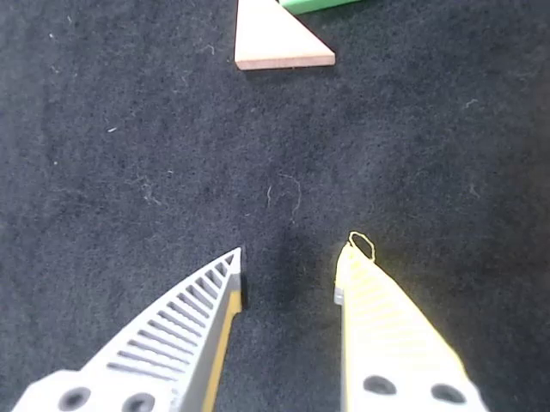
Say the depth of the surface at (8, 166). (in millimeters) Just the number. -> 177
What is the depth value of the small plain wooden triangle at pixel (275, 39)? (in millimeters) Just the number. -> 144
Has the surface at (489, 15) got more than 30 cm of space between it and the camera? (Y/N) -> N
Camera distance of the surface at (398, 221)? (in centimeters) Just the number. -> 13.6
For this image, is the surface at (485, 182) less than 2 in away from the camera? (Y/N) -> N
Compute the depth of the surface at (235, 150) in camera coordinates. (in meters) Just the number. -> 0.152
